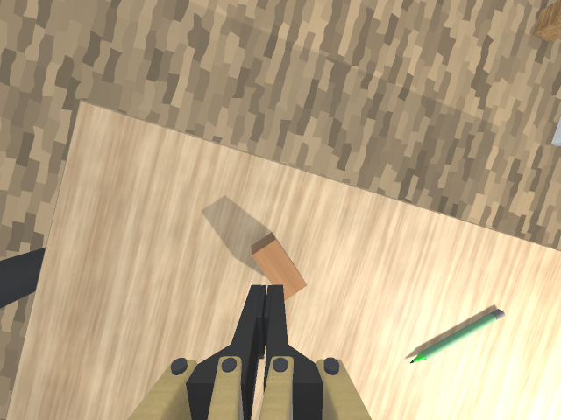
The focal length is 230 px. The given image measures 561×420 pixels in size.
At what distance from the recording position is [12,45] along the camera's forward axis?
33.23 inches

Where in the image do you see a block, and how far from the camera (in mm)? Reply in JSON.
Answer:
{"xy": [277, 265], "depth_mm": 235}

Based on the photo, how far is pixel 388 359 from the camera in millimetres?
309

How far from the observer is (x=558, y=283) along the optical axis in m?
0.336

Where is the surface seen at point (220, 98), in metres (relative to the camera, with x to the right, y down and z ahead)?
(-0.248, -0.461, 0.959)

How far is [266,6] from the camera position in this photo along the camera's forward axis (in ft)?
3.111

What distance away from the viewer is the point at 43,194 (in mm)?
904

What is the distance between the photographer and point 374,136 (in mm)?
1066

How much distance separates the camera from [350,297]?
292 millimetres

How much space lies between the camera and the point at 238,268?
0.269m

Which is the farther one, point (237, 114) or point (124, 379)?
point (237, 114)

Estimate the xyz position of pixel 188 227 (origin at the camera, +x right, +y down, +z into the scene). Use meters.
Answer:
(-0.102, 0.020, 0.257)

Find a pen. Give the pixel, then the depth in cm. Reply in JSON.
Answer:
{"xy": [458, 335], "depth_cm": 31.1}

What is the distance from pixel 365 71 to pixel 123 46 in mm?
989

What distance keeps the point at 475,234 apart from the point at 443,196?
100.3 centimetres

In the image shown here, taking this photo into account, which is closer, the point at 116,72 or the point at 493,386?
the point at 493,386

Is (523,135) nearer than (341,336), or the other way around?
(341,336)

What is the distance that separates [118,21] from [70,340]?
3.719ft

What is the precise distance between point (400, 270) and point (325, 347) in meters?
0.136
